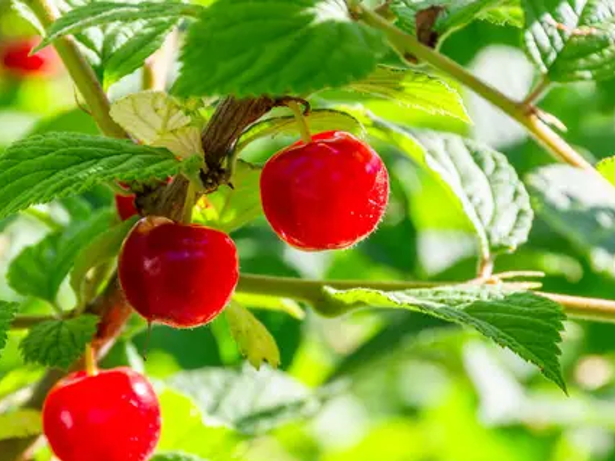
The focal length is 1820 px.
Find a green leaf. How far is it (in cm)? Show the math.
Location: (485, 318)
Endpoints: (328, 289), (560, 338)
Span in pixels = √((560 − 328)² + (338 − 289)²) = 237 px
Real span ≈ 2.5 cm
Depth = focal length × real span / span in pixels = 1820 × 2.5 / 237 = 19.2 cm
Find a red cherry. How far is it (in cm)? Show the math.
Location: (325, 192)
Endpoints: (263, 209), (386, 176)
Span in pixels = √((386 − 263)² + (209 − 176)²) = 127 px
Real span ≈ 1.4 cm
Depth = focal length × real span / span in pixels = 1820 × 1.4 / 127 = 20.1 cm
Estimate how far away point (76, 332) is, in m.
0.207
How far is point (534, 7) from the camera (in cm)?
18.9
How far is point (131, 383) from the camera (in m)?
0.214
